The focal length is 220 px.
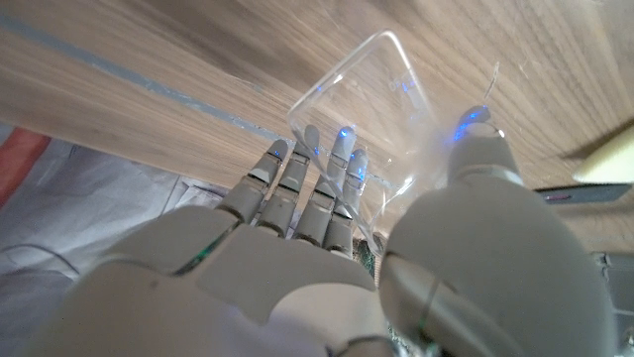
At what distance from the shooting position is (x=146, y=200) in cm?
40.7

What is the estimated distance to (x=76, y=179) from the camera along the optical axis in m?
0.364

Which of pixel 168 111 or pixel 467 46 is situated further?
pixel 168 111

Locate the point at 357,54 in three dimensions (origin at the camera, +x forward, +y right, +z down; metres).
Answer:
(0.163, 0.027, -0.090)

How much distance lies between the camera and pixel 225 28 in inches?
6.62

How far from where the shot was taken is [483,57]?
0.168 metres

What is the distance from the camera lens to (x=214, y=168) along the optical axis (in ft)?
1.313

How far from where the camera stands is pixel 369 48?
16.1 cm

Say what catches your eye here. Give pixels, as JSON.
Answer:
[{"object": "beaker", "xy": [369, 102]}]

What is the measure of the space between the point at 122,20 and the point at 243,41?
0.305 ft

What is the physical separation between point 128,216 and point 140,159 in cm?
9.6

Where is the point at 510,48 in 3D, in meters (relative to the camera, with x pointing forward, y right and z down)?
(0.160, 0.138, -0.093)

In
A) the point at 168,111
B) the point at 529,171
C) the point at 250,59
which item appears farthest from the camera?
the point at 529,171

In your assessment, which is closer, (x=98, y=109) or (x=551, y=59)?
(x=551, y=59)

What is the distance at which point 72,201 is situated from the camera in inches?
13.94

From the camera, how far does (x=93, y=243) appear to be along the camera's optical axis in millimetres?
355

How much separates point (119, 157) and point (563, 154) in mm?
669
